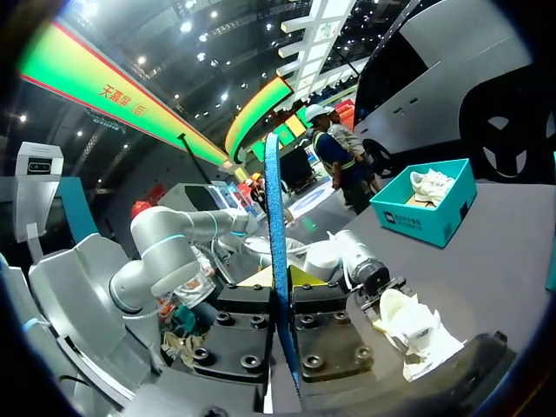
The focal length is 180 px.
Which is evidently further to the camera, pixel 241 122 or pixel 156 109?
pixel 241 122

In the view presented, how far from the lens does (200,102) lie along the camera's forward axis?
5.511 m

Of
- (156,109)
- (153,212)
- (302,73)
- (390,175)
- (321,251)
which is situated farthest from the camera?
(302,73)

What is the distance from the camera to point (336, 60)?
5980 mm

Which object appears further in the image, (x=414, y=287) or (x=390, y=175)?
(x=390, y=175)

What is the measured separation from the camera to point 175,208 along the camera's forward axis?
4.812 metres

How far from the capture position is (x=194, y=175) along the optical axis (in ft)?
22.573

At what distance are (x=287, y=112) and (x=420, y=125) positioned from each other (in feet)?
21.052

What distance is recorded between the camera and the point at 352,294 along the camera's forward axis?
0.503m

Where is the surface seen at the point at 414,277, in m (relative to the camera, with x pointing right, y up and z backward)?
(0.371, -0.218, -0.382)

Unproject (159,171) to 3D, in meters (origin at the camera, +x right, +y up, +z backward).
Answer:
(-5.051, 1.164, -6.302)

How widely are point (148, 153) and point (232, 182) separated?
4065 millimetres

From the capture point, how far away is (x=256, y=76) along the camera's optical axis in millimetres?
5770

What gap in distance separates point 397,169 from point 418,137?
1.185 meters

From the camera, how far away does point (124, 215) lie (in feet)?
18.220

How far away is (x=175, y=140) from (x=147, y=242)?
7232 millimetres

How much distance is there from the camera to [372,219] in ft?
2.800

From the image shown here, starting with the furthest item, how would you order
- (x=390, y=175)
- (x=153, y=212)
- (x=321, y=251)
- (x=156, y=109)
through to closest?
(x=156, y=109) → (x=390, y=175) → (x=321, y=251) → (x=153, y=212)

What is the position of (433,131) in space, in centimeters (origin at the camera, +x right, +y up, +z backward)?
(179.1, 80.6, -151.0)

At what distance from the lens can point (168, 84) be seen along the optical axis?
4059 mm

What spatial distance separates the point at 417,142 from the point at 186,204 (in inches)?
222.91

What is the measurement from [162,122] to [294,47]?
5.267 meters
